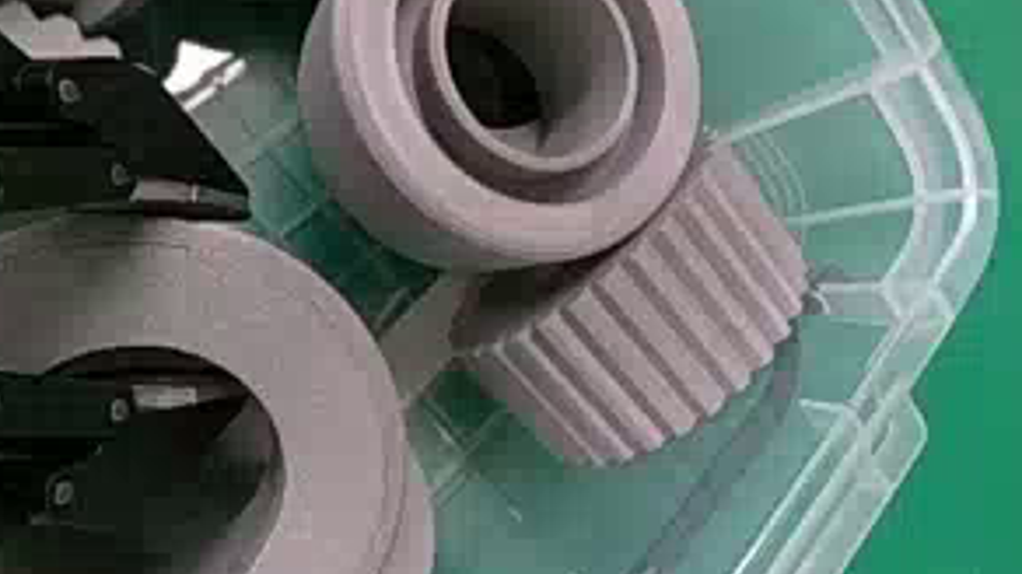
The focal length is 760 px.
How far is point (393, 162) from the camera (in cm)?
16.6
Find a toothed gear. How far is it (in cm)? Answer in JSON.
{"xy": [614, 344], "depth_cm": 19.6}
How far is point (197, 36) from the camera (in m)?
0.242
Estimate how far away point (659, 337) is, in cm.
19.8
